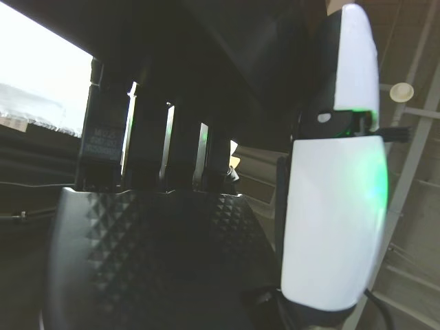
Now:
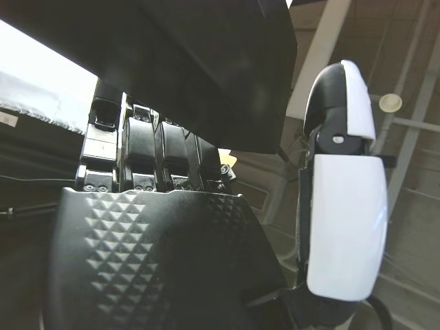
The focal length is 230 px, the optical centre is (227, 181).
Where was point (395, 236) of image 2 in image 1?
[407, 229]
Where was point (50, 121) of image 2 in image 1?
[56, 129]
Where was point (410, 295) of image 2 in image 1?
[422, 289]
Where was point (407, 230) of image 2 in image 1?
[419, 223]
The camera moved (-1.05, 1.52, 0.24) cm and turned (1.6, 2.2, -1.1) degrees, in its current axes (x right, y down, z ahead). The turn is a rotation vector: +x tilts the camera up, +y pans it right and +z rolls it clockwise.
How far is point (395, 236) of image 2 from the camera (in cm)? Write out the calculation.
Match in image 1: (407, 229)
Lens distortion: too large to triangulate
Depth by eye ≈ 213.7 cm
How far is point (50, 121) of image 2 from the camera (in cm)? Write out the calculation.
Match in image 1: (56, 129)
Lens distortion: small
Corrected for the turn = (56, 129) rotated by (-1.6, -2.2, 1.1) degrees = (44, 131)
Parallax in y = 131 - 121 = 10 px
Pixels from centre = 131 - 181 = -50 px
Depth = (focal length × move down - pixels from centre × move ahead) / parallax = (230 × 1.52 - (-50) × 0.24) / 10 = (349.6 - (-12)) / 10 = 361.6 / 10 = 36.2 cm
